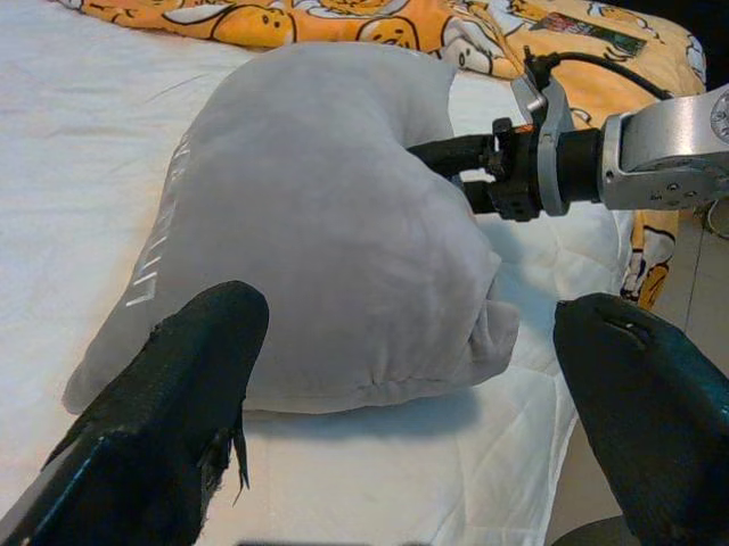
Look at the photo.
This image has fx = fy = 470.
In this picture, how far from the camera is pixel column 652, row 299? 67.5 cm.
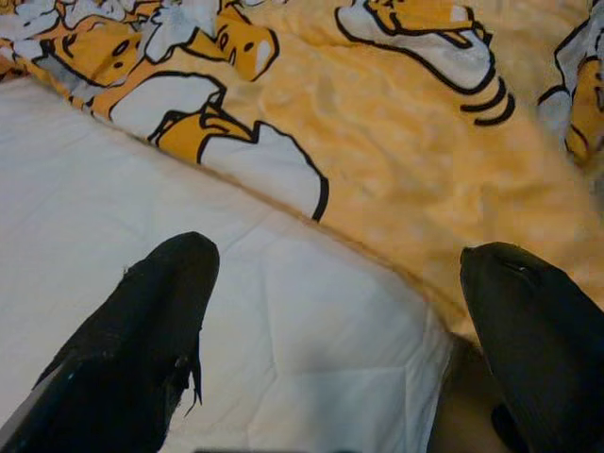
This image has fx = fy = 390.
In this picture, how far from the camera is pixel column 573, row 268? 27.1 cm.
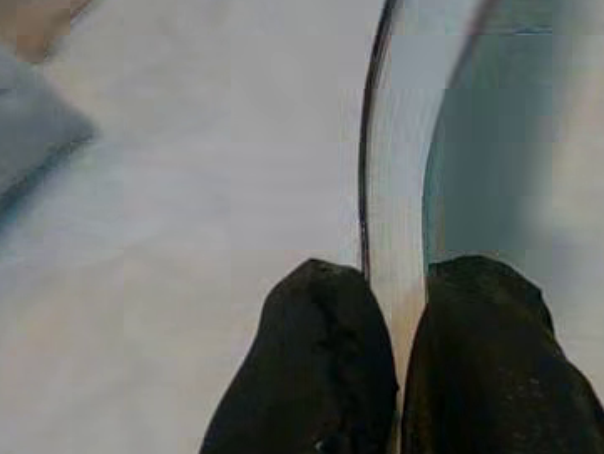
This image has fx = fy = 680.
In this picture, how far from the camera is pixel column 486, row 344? 6.9 cm.
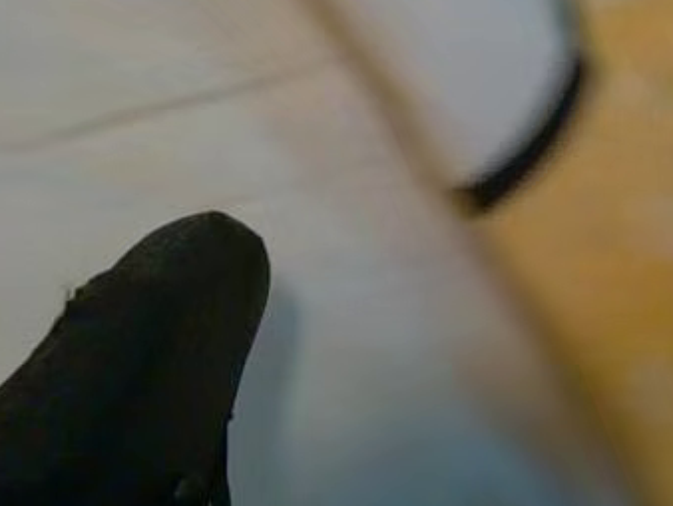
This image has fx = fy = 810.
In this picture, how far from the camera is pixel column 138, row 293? 8.2 cm.
